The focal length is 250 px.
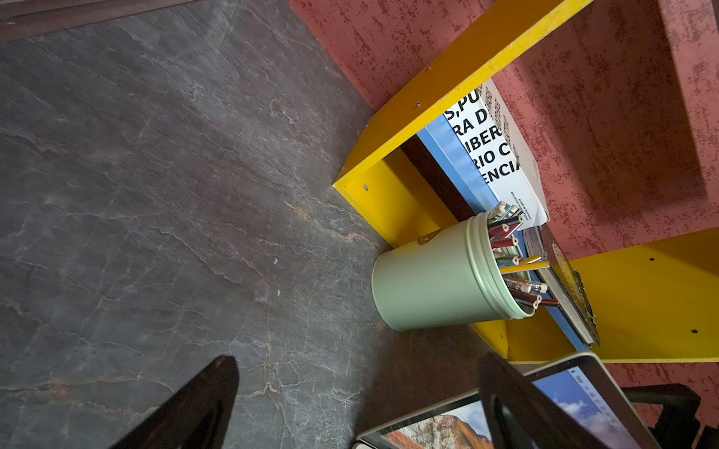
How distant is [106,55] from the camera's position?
0.213 meters

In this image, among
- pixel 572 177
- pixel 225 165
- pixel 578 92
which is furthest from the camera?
pixel 572 177

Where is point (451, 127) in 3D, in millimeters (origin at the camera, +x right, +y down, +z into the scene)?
(120, -114, 321)

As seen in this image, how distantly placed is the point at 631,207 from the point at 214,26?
78.2 cm

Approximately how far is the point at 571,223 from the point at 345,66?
1.949 ft

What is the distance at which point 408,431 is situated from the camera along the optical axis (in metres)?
0.215

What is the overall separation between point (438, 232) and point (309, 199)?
0.161 metres

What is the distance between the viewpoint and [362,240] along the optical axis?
35.5 centimetres

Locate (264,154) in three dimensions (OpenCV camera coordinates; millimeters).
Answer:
(-106, -74, 289)

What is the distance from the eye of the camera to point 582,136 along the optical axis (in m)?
0.453

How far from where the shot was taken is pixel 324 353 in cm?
25.8

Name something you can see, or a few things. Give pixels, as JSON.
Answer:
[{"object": "lid", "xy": [564, 401]}]

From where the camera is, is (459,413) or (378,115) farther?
(378,115)

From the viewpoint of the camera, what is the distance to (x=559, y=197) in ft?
1.780

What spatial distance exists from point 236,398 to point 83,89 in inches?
9.98

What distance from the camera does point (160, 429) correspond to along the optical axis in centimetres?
6.2

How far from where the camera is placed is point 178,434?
0.217 ft
